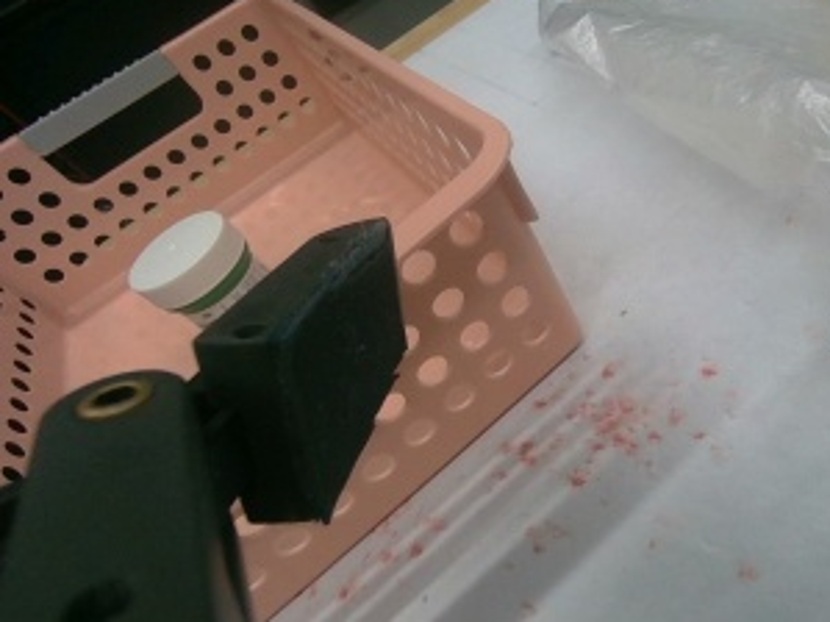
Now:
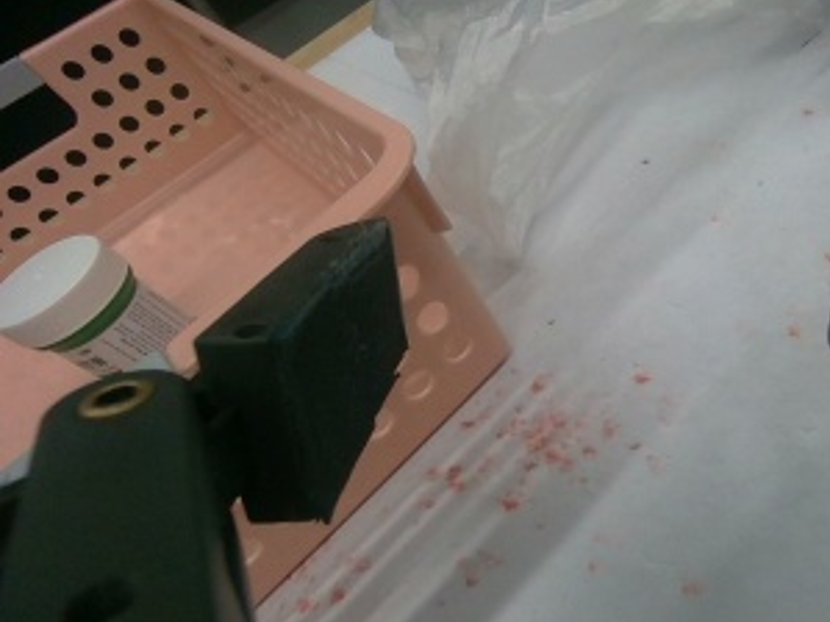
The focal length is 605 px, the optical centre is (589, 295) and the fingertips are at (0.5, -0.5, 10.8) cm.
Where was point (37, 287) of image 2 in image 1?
[171, 256]
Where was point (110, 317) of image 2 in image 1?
[230, 285]
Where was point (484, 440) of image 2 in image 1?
[555, 419]
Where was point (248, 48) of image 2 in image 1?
[351, 42]
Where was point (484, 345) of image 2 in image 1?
[560, 330]
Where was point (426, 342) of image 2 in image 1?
[507, 325]
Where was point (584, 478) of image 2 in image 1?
[649, 462]
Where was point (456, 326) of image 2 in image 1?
[536, 311]
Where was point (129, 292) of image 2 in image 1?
[245, 264]
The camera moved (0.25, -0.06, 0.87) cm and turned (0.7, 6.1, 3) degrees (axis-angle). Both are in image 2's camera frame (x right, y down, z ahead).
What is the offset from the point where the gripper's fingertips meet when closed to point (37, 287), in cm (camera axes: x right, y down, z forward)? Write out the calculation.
Same point in image 1: (171, 256)
Lens distortion: small
Corrected for the turn = (171, 256) rotated by (-0.7, -6.1, -3) degrees = (67, 286)
Parallax in x = 67 − 37 = 30 px
Pixels from centre = 67 − 589 = -522 px
Depth = (focal length × move right − pixels from centre × move ahead) / parallax = (605 × 0.25 − (-522) × 0.87) / 30 = (151.25 − (-454.14)) / 30 = 605.39 / 30 = 20.2 cm
Right of the camera ≈ -18.6 cm
Down from the camera ≈ -0.3 cm
From the fingertips = (right, down, depth) − fingertips = (-18.6, -0.3, 20.2) − (0.5, -0.5, 10.8) = (-19.1, 0.2, 9.4) cm
Would the fingertips close on that exact spot? no
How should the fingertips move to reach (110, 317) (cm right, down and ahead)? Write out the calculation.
Same point in image 1: (230, 285)
Lens distortion: small
Corrected for the turn = (230, 285) rotated by (-0.7, -6.1, -3) degrees = (137, 314)
Parallax in x = 137 − 110 = 27 px
Pixels from centre = 137 − 589 = -452 px
Depth = (focal length × move right − pixels from centre × move ahead) / parallax = (605 × 0.25 − (-452) × 0.87) / 27 = (151.25 − (-393.24)) / 27 = 544.49 / 27 = 20.2 cm
Right of the camera ≈ -16.2 cm
Down from the camera ≈ 0.7 cm
From the fingertips = (right, down, depth) − fingertips = (-16.2, 0.7, 20.2) − (0.5, -0.5, 10.8) = (-16.7, 1.2, 9.4) cm
Would the fingertips close on that exact spot? no
